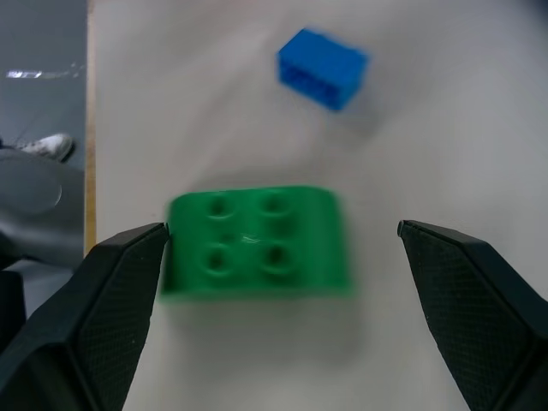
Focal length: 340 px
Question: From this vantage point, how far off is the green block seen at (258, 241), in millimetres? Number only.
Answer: 97

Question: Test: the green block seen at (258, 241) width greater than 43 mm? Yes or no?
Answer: no

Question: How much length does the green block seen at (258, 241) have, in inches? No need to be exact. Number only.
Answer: 2

